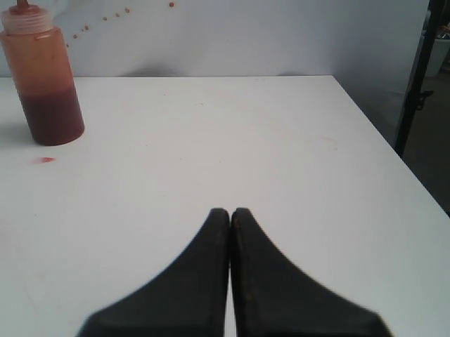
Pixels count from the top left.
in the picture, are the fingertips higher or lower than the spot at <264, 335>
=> higher
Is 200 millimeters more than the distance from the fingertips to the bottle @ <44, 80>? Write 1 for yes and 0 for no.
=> 0
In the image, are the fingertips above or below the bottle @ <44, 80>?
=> below
